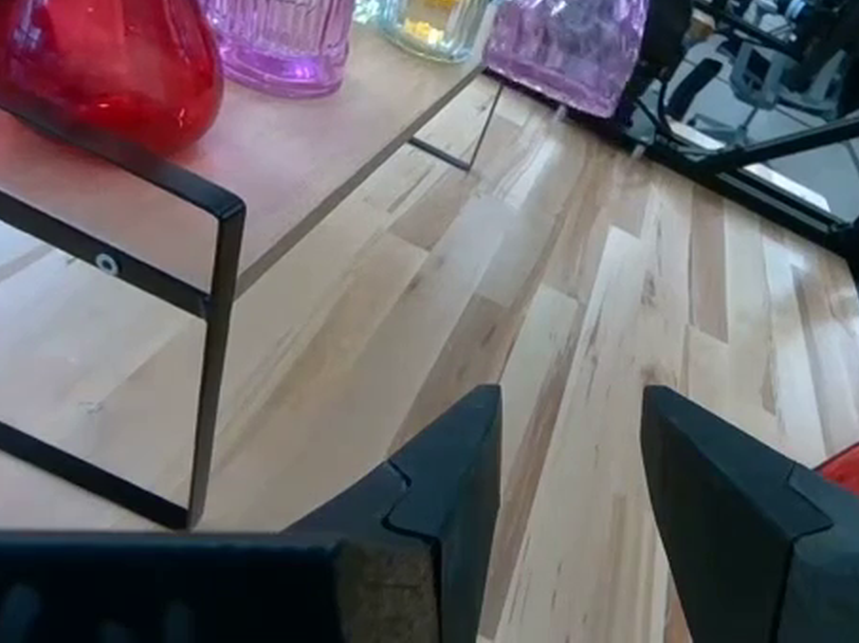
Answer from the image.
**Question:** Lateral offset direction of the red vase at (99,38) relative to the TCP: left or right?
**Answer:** Left.

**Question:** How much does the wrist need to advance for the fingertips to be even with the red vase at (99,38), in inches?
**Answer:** About 4.4 inches.

